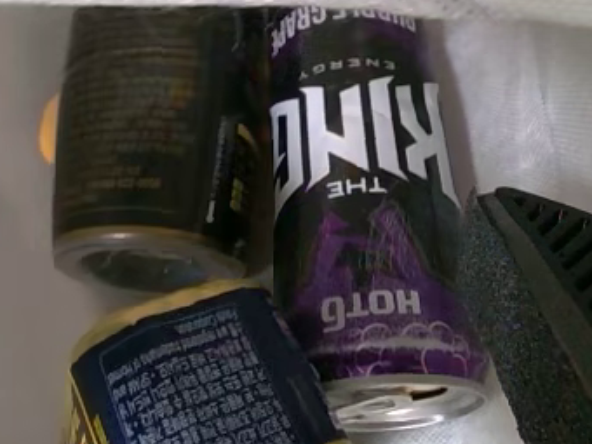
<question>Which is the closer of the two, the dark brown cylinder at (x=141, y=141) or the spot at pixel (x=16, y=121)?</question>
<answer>dark brown cylinder at (x=141, y=141)</answer>
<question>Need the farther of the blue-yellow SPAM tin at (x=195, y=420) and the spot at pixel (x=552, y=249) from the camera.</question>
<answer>blue-yellow SPAM tin at (x=195, y=420)</answer>
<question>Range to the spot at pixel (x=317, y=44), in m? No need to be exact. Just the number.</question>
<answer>0.22</answer>
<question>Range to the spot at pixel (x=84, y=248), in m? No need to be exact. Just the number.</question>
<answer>0.21</answer>
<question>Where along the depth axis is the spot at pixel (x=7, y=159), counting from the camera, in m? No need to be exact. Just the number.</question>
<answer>0.27</answer>
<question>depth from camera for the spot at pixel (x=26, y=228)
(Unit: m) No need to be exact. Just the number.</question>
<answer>0.26</answer>
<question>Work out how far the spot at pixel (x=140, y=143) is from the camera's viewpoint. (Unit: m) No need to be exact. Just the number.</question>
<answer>0.21</answer>
